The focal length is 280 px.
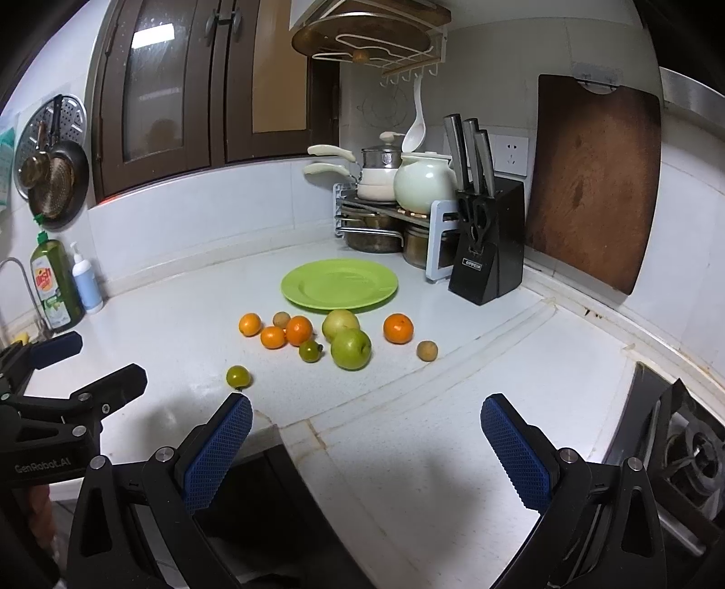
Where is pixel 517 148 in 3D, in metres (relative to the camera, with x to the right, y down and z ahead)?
(0.327, -0.352, 0.465)

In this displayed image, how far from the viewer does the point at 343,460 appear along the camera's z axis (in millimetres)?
233

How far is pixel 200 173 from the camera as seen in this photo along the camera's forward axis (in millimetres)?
561

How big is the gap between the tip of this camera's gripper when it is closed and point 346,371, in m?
0.21

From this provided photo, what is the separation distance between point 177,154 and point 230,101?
0.672 feet

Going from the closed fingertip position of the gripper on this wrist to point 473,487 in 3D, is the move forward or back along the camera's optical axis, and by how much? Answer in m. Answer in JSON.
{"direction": "forward", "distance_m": 0.073}

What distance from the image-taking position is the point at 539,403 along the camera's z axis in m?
0.28

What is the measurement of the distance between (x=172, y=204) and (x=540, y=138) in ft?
2.78

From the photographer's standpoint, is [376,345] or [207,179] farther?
[207,179]

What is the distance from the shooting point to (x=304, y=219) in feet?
2.53

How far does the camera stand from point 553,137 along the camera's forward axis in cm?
36.8

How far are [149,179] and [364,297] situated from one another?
26.14 inches

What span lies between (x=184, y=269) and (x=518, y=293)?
0.81m

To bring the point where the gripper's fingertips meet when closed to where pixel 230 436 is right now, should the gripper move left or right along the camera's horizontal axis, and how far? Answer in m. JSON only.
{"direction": "left", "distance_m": 0.050}

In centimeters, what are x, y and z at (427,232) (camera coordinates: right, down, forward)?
(12.9, -16.9, 57.0)

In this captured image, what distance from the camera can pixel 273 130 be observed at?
2.153 ft

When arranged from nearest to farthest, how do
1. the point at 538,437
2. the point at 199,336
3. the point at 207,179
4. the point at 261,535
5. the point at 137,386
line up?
the point at 538,437 < the point at 137,386 < the point at 261,535 < the point at 199,336 < the point at 207,179

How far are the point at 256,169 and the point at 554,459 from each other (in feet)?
2.57

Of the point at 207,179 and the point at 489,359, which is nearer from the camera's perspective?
the point at 489,359

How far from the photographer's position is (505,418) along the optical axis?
0.09 meters

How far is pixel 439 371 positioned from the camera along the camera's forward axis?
1.112 feet

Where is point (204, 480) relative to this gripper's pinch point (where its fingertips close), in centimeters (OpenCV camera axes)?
(-5.1, 1.6, -6.5)

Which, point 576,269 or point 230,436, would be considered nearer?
point 230,436

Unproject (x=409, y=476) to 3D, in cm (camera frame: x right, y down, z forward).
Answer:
(3.9, 14.8, 21.7)

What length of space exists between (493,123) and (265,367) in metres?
0.67

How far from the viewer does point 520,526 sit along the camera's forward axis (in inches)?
6.26

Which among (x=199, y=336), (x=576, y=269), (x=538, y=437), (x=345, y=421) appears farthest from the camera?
(x=576, y=269)
